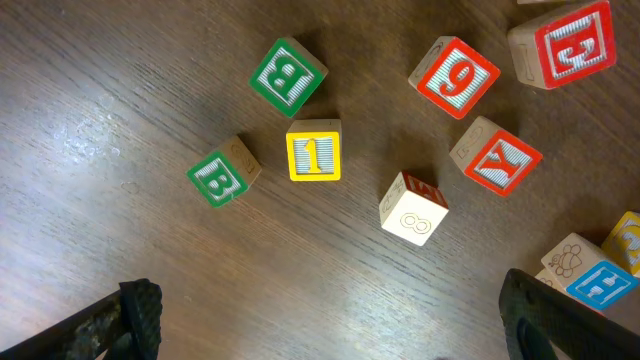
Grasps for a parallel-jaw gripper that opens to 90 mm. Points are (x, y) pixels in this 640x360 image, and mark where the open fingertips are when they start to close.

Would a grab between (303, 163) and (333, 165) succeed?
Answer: No

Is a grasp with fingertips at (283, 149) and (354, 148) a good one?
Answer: Yes

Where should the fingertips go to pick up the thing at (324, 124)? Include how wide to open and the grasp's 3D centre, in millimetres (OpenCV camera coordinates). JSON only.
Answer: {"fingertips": [[278, 144], [359, 144]], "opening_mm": 52, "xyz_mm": [-2, -24, 209]}

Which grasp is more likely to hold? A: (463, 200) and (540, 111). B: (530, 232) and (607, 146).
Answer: A

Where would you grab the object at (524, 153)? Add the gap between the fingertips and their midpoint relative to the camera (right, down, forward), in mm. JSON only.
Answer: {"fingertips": [[466, 193], [533, 118]], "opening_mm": 58, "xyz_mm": [110, -14, 200]}

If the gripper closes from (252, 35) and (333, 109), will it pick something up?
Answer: Yes

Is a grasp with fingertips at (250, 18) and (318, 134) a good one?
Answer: No

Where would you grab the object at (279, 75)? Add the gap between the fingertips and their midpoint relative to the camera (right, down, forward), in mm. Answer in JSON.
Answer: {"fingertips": [[257, 44], [327, 103]], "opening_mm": 53, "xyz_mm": [-16, -63, 193]}

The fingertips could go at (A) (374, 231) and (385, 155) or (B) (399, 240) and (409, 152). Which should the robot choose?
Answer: B

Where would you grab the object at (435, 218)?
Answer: [[403, 140], [412, 249]]

